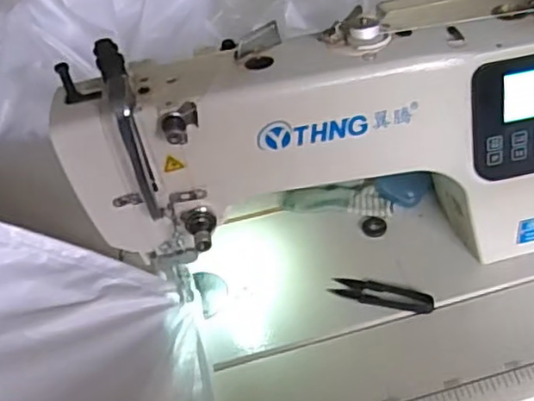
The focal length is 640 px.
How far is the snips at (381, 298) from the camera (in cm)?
58.4
